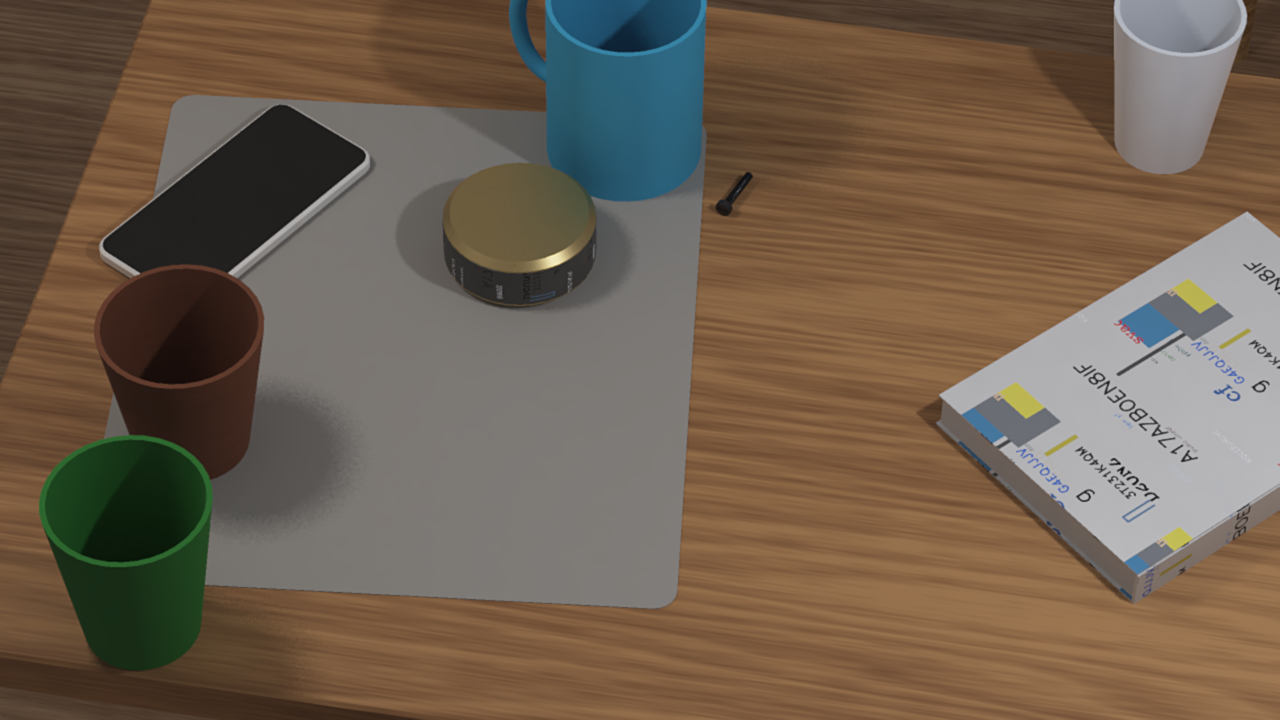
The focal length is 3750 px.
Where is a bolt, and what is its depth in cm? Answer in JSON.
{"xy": [733, 195], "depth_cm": 212.1}
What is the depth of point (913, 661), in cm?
190.5
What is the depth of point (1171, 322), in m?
2.035
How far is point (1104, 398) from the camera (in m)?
1.997
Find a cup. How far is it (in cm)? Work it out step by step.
Pixel: (185, 347)
Endpoints: (164, 439), (187, 264)
Apparent size = √((187 - 164)² + (439 - 264)²) = 177 px
Actual size ≈ 9.5 cm
Depth = focal length × actual size / apparent size = 3750 × 9.5 / 177 = 201.3 cm
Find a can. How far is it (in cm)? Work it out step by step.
Pixel: (519, 234)
Endpoints: (443, 234), (595, 234)
Apparent size = 595 - 443 = 152 px
Actual size ≈ 8.4 cm
Depth = focal length × actual size / apparent size = 3750 × 8.4 / 152 = 207.2 cm
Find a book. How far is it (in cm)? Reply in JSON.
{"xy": [1144, 412], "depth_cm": 199.1}
